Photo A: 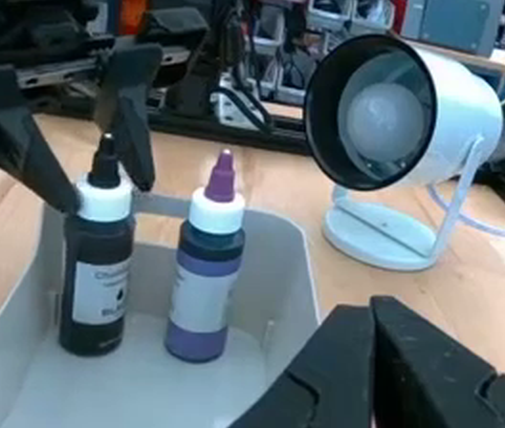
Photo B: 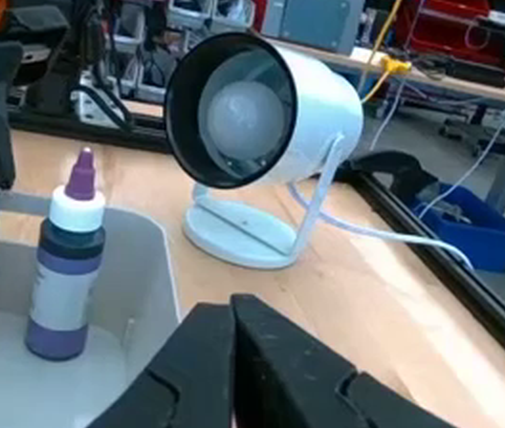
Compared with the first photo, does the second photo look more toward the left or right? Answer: Right
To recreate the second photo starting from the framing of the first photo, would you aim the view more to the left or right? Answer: Right
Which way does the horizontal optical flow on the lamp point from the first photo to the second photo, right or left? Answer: Left
